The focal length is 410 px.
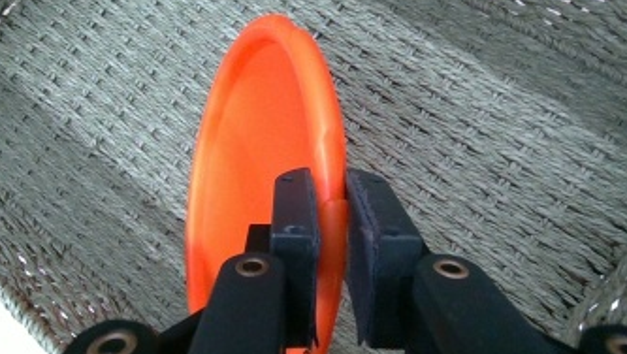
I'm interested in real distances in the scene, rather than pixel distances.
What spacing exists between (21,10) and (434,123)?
0.927 feet

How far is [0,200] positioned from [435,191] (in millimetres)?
251

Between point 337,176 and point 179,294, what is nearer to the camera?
point 337,176

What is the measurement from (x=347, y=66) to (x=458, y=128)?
0.07m

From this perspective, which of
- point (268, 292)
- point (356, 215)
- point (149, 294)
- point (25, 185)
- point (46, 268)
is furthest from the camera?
point (25, 185)

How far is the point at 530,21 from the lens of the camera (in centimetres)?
22.0

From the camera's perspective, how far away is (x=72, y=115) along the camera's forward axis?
0.25 m

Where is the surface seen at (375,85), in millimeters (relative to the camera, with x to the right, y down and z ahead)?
(34, -51, 230)

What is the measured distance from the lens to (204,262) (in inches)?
8.26

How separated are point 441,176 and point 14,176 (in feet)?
0.84

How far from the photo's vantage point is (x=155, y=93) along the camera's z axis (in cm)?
24.4

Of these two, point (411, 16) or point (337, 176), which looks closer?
point (337, 176)

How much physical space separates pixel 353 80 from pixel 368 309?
0.17 metres

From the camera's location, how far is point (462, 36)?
228 mm

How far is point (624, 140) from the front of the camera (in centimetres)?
21.0

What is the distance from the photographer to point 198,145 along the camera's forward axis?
0.22 metres

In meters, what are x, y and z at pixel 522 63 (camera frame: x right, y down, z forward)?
(0.110, -0.060, 0.222)

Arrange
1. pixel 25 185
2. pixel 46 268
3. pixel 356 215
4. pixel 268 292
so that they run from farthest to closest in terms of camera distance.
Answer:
pixel 25 185 → pixel 46 268 → pixel 356 215 → pixel 268 292

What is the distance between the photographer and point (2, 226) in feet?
0.67

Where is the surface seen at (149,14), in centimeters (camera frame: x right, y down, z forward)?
(-10.5, -10.5, 25.4)

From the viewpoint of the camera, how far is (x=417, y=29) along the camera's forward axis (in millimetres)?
232

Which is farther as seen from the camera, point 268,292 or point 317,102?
point 317,102

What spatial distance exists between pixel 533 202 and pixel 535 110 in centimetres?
4.8
